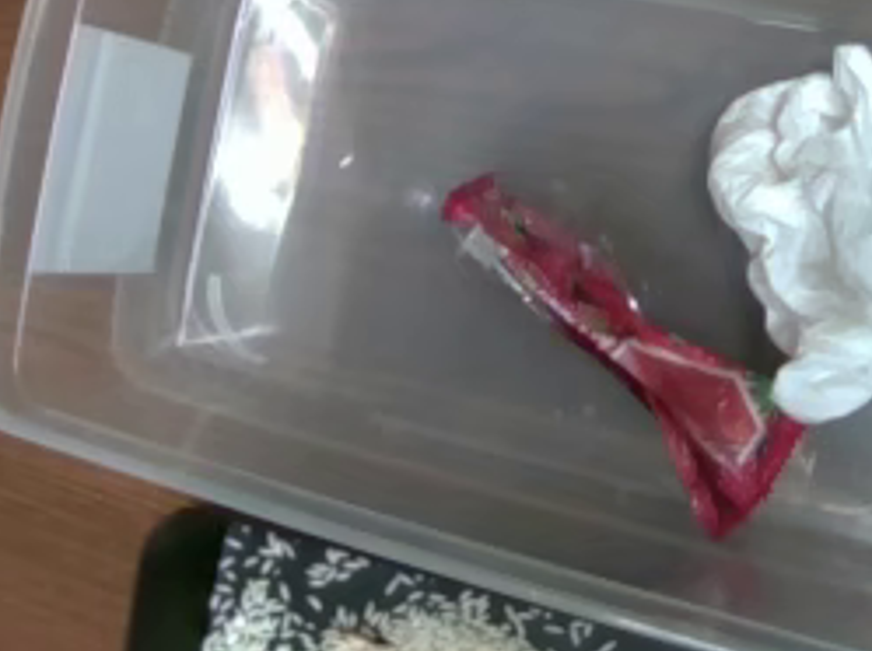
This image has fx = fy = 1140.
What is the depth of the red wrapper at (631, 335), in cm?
35.8
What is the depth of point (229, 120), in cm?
43.0
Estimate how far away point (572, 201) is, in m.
0.397
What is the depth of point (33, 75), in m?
0.347
